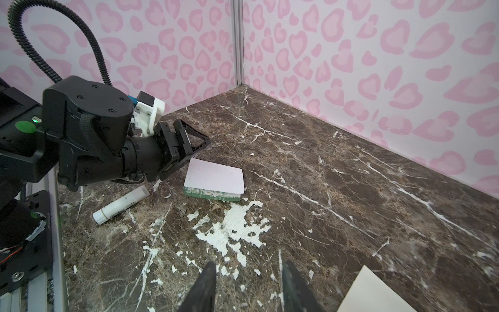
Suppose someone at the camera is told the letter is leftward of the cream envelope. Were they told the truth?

yes

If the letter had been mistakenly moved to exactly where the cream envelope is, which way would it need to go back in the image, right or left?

left

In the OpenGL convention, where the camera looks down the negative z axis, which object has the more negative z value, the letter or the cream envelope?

the letter

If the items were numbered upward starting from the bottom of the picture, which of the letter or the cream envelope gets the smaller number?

the cream envelope

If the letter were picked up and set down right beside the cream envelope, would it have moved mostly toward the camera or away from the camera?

toward the camera

